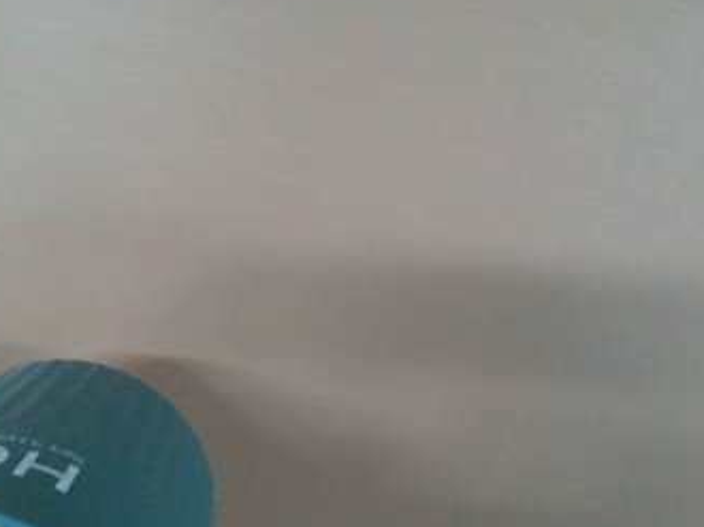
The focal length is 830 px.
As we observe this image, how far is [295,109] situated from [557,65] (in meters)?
0.072

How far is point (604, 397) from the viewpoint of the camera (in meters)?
0.251

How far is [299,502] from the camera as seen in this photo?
0.245 metres

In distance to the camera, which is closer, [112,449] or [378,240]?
[112,449]

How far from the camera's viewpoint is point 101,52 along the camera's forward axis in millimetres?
223

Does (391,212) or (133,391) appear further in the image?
(391,212)

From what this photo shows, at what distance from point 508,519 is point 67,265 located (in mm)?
153

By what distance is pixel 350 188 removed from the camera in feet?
0.771

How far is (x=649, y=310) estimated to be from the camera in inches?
9.80

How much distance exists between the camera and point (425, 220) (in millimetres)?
239

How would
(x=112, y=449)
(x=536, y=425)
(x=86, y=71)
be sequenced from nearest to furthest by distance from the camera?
(x=112, y=449)
(x=86, y=71)
(x=536, y=425)

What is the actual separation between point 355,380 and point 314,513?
0.142 feet

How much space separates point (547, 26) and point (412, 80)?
3.8 centimetres

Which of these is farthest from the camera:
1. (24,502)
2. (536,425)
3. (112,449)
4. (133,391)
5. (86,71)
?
(536,425)

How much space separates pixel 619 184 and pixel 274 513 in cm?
13.7

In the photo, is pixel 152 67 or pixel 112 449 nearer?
pixel 112 449

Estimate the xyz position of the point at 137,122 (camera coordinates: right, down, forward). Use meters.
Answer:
(-0.059, -0.039, 0.226)

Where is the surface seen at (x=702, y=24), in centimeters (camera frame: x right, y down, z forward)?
(9.3, -6.3, 24.0)

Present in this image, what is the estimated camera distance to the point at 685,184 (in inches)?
9.65

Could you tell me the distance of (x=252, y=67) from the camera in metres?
0.228

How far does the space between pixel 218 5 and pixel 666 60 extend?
12.2cm

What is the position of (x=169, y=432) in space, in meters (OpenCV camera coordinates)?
(-0.042, 0.039, 0.185)

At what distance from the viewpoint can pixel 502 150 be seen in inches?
9.38
